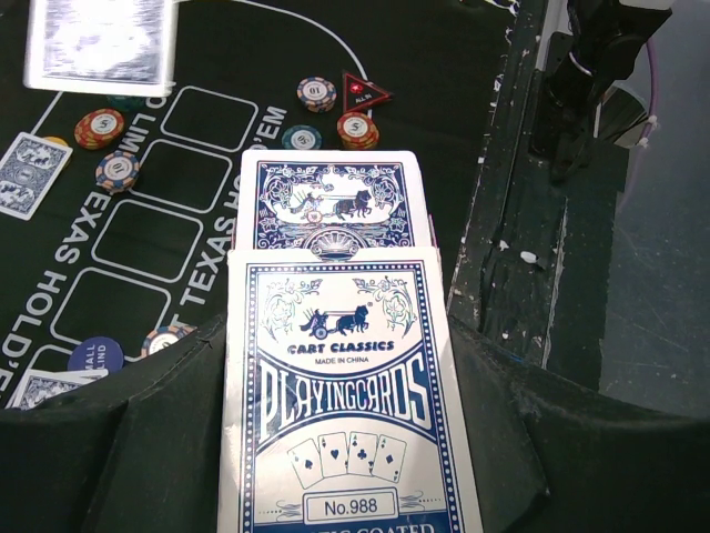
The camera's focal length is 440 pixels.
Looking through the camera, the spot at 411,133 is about 19.6 inches away.
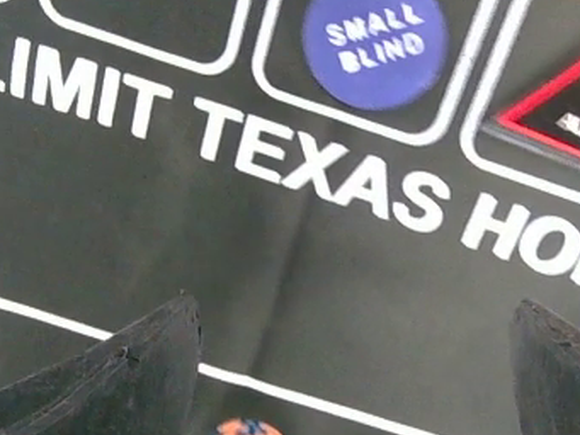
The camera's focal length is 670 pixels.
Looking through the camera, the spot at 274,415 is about 11.8 inches away.
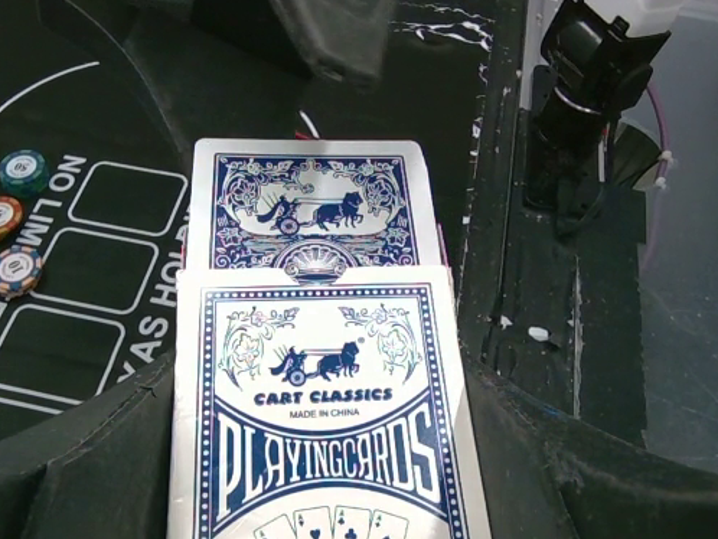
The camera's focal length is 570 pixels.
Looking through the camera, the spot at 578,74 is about 19.2 inches away.
